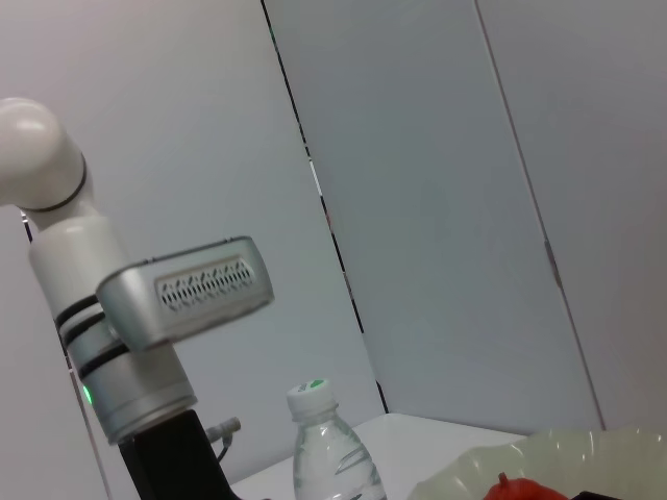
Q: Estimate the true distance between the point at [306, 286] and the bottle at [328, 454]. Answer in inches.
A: about 21.5 in
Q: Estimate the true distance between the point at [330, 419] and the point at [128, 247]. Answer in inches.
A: about 20.9 in
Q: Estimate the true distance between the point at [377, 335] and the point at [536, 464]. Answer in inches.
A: about 16.6 in
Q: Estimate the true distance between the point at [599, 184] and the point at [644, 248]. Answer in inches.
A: about 2.6 in
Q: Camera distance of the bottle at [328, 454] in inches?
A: about 16.4 in
